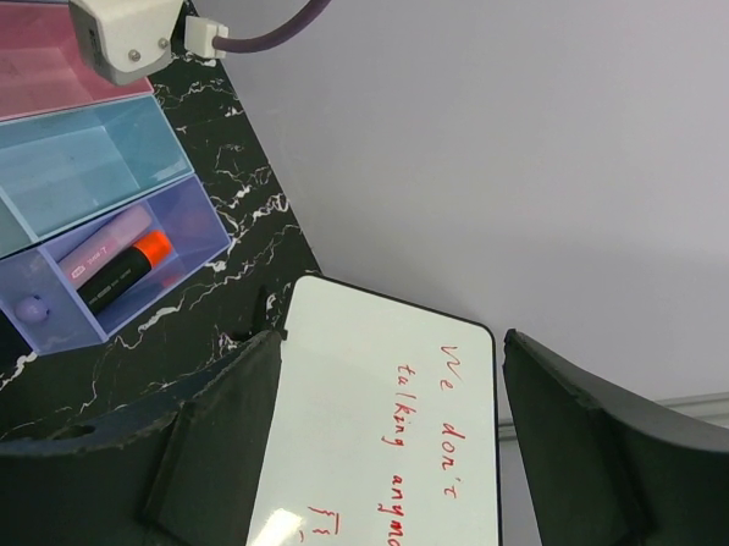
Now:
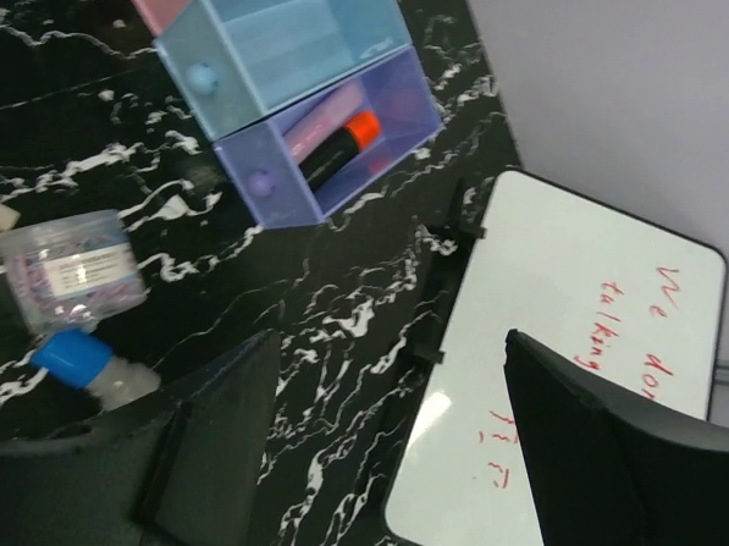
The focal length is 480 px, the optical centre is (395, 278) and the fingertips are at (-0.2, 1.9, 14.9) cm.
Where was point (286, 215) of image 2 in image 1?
[66, 338]
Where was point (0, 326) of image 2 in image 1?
out of view
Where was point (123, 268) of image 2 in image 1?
out of view
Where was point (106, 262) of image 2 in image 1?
out of view
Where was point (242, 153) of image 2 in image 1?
[8, 280]
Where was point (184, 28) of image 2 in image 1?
out of view
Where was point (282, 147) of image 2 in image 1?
[57, 271]
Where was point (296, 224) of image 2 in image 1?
[78, 346]
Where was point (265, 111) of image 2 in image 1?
[36, 238]
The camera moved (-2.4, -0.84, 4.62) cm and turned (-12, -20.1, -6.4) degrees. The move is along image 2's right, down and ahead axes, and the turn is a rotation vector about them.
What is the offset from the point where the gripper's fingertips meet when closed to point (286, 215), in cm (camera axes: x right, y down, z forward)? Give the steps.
In image 1: (66, 338)
Lens distortion: small, but the shift is too small to rely on once the turn is undone
Estimated depth ≈ 34.4 cm
Right of the camera = (x - centre x) * depth / focal length = (286 - 395) * 34.4 / 480 = -7.8 cm
Down from the camera = (y - centre y) * depth / focal length = (215 - 278) * 34.4 / 480 = -4.5 cm
Offset = (right, down, depth) - fingertips = (-7.8, -4.5, 34.4) - (-0.2, 1.9, 14.9) = (-7.6, -6.4, 19.5) cm
If I closed now, would that point be between the fingertips? no
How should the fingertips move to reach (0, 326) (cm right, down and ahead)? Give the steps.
In image 1: out of view, so can't triangulate
Estimated depth ≈ 26.3 cm
Right of the camera ≈ -22.0 cm
Down from the camera ≈ 2.7 cm
Offset = (right, down, depth) - fingertips = (-22.0, 2.7, 26.3) - (-0.2, 1.9, 14.9) = (-21.8, 0.8, 11.4) cm
If I closed now, would that point be between the fingertips? no
